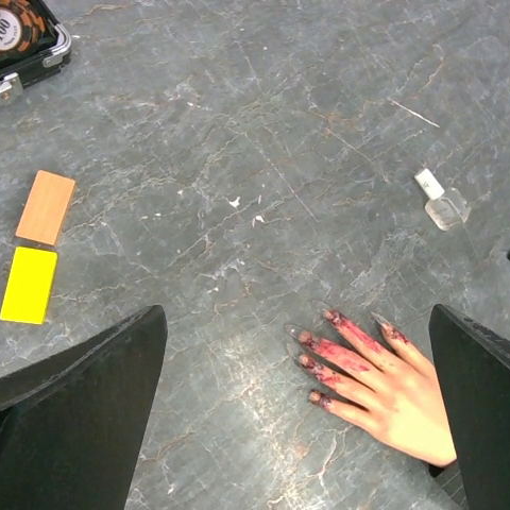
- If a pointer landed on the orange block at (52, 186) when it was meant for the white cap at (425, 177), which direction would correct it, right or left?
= right
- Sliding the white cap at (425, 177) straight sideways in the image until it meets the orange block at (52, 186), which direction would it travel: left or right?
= left
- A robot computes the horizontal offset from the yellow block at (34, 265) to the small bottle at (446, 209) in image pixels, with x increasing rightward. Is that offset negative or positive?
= positive
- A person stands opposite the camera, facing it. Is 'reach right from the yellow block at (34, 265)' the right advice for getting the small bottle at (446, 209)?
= no
